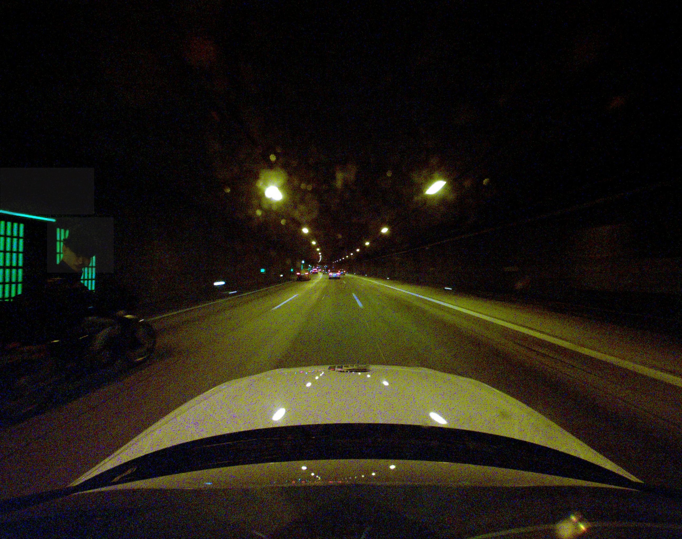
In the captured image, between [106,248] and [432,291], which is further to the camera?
[432,291]

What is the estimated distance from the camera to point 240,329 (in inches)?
259

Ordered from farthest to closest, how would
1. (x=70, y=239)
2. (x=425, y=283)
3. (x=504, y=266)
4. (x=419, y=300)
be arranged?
1. (x=425, y=283)
2. (x=504, y=266)
3. (x=419, y=300)
4. (x=70, y=239)

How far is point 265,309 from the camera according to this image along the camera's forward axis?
395 inches

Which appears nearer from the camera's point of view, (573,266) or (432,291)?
(573,266)

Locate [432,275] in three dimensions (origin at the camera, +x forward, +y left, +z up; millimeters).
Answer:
(22540, -7666, -679)

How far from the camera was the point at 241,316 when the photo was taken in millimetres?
8231

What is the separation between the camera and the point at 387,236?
26.7 m

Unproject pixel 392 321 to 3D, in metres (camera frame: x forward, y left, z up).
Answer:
(7.25, -1.32, -1.51)

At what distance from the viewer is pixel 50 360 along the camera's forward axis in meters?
2.89

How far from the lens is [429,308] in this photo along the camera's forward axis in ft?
31.2

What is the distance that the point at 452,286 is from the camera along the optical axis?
1810 cm

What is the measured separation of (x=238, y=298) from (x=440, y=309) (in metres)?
10.4

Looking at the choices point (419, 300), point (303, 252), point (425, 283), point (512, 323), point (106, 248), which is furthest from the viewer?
point (303, 252)

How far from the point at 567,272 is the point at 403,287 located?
11.0 meters

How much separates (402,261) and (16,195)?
100ft

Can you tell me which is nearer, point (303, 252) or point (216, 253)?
point (216, 253)

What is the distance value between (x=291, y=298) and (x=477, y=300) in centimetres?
907

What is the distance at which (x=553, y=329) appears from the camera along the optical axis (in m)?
6.04

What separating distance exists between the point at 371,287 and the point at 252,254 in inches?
438

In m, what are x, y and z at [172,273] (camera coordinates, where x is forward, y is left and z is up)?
(11.89, 8.08, -0.25)

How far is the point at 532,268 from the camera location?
11.0 m

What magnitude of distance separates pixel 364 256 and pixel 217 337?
5950cm
